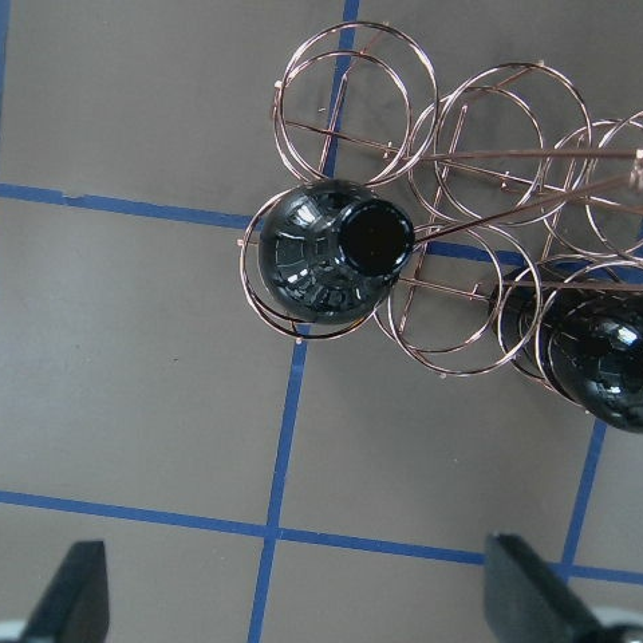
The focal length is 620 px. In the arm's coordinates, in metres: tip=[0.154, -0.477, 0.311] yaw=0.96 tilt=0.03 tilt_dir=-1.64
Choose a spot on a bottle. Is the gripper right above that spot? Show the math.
Bottle: pixel (336, 241)
Going straight down, the gripper lands at: (271, 354)
Offset right in the picture ≈ 0.018 m
Offset up in the picture ≈ 0.080 m
Picture right, in the arm's axes = (cos(yaw), sin(yaw)) = (cos(0.96), sin(0.96)) = (0.574, 0.819)
Picture up, in the arm's axes = (-sin(yaw), cos(yaw)) = (-0.819, 0.574)
Move = offset right × picture right + offset up × picture up = 0.018 × (0.574, 0.819) + 0.080 × (-0.819, 0.574) = (-0.055, 0.061) m
Target = tip + move = (0.154, -0.477) + (-0.055, 0.061) = (0.099, -0.416) m
Length of the move = √((-0.055)² + 0.061²) = 0.082 m
Lined up (within 0.02 m)? 0.082 ≥ 0.02, so no
